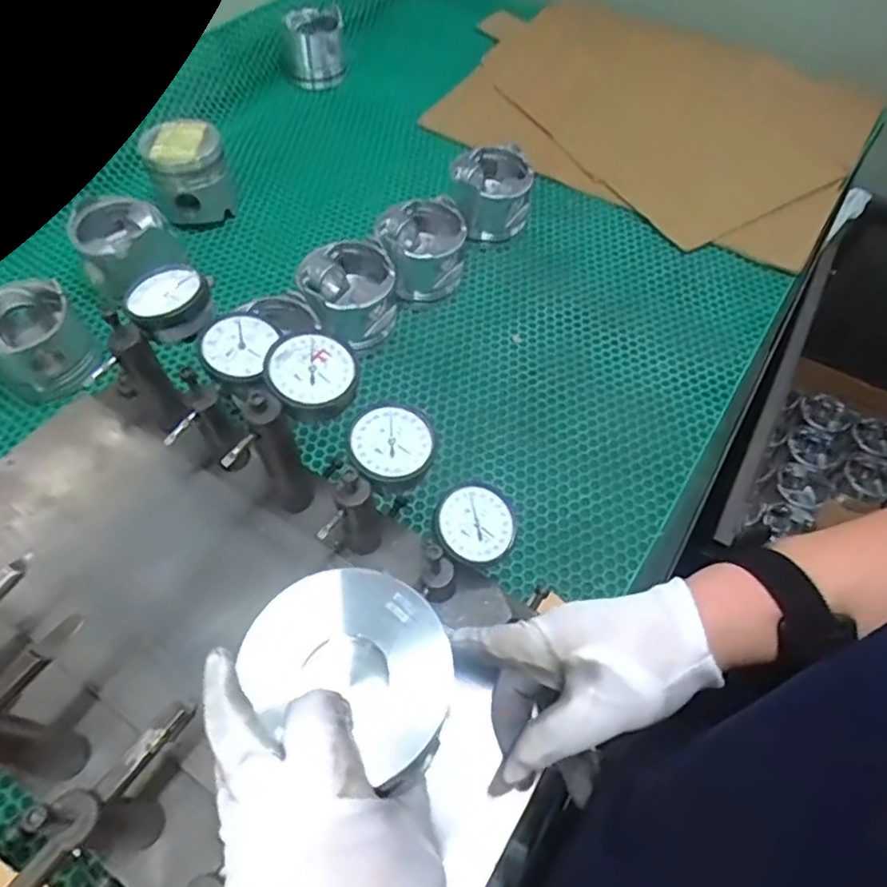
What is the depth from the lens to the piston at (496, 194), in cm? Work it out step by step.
Edge pixels: (491, 146), (490, 242)
True size across the view ≈ 12.5 cm
Size in the image = √((491 - 490)² + (242 - 146)²) = 96 px
Focal length ≈ 630 px
Depth = focal length × true size / size in the image = 630 × 12.5 / 96 = 82.0 cm
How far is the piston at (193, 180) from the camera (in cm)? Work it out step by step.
Edge pixels: (173, 120), (204, 228)
True size across the view ≈ 14.0 cm
Size in the image = √((204 - 173)² + (228 - 120)²) = 112 px
Depth = focal length × true size / size in the image = 630 × 14.0 / 112 = 78.8 cm
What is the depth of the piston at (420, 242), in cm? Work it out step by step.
Edge pixels: (420, 198), (420, 303)
True size across the view ≈ 12.3 cm
Size in the image = 303 - 198 = 105 px
Depth = focal length × true size / size in the image = 630 × 12.3 / 105 = 73.8 cm
